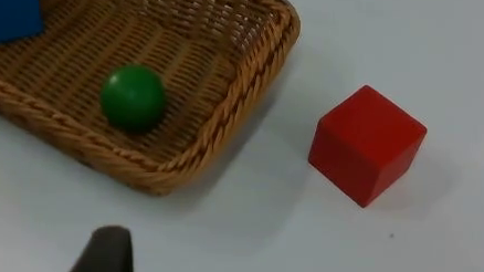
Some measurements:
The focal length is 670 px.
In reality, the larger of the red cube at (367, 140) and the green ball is the red cube.
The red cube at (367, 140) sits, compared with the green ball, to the right in the photo.
